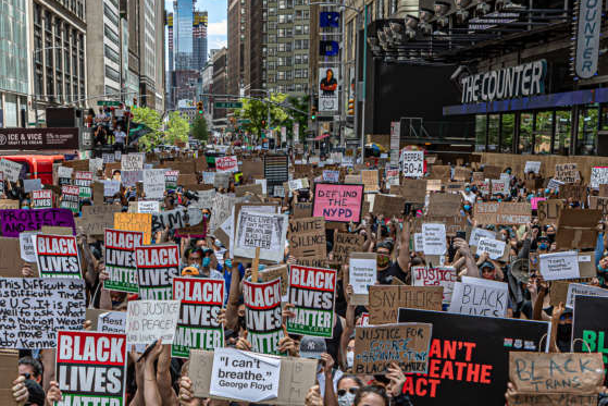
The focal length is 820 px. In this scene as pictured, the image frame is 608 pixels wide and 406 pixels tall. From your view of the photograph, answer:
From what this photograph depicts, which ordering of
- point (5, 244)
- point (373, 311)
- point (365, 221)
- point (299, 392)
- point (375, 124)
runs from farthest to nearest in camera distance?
point (375, 124) → point (365, 221) → point (5, 244) → point (373, 311) → point (299, 392)

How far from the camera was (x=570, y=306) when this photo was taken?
28.5 ft

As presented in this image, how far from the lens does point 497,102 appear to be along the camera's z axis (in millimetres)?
42592

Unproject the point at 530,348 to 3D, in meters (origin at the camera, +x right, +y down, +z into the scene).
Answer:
(1.56, 1.03, 5.85)

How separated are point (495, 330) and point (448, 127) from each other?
178 feet

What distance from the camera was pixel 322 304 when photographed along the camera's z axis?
769 centimetres

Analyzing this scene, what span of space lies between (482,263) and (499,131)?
35.2m

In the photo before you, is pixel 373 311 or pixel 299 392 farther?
pixel 373 311

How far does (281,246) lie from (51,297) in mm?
3680

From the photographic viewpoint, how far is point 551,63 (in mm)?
36784

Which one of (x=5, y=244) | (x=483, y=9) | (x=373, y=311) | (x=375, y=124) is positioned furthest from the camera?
(x=375, y=124)

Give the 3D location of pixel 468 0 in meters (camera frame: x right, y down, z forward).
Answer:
(6.56, -8.14, 35.62)

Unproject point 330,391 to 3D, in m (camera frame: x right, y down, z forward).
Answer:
(0.21, 1.53, 6.57)

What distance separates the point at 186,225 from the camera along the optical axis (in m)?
14.5

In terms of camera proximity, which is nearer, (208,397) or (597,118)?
(208,397)

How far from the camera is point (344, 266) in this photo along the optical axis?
34.8ft

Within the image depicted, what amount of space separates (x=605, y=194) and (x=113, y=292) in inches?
406

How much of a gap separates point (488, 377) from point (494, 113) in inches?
1609

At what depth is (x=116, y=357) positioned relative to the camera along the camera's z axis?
543 cm

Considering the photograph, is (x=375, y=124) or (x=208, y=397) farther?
(x=375, y=124)

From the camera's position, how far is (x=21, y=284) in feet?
21.9

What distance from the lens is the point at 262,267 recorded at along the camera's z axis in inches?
425

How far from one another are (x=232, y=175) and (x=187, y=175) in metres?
1.34
